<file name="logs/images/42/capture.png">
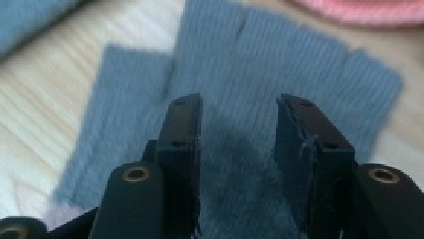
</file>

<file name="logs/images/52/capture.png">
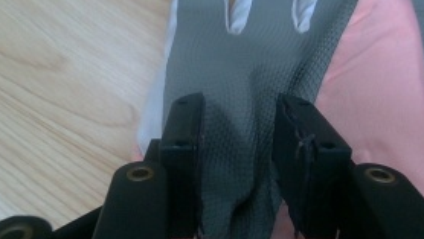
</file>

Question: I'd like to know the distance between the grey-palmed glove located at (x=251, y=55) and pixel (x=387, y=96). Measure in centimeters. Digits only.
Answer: 4.2

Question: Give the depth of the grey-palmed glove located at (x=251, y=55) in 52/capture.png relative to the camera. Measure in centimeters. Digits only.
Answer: 10.1

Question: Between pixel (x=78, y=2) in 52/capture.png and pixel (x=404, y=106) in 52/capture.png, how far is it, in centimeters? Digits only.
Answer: 14.4

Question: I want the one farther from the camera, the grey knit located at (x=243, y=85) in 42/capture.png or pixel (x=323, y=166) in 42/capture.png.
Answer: grey knit located at (x=243, y=85) in 42/capture.png

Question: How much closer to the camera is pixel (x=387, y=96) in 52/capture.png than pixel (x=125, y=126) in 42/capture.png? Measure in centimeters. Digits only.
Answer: 3.2

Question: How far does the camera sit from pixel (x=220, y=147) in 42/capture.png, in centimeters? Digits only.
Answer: 11.6

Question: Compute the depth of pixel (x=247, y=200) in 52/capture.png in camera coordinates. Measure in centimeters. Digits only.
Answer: 8.9

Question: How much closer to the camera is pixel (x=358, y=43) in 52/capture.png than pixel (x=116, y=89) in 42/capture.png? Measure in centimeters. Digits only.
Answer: 3.3

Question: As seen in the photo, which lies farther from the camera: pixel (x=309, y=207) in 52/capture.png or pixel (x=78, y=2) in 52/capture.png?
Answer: pixel (x=78, y=2) in 52/capture.png

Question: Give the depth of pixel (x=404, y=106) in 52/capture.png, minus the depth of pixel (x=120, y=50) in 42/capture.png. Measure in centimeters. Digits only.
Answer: -4.8

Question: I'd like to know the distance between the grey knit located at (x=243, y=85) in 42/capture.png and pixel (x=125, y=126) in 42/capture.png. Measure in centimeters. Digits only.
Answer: 4.8

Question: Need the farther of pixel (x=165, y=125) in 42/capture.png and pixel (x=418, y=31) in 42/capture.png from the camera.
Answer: pixel (x=418, y=31) in 42/capture.png

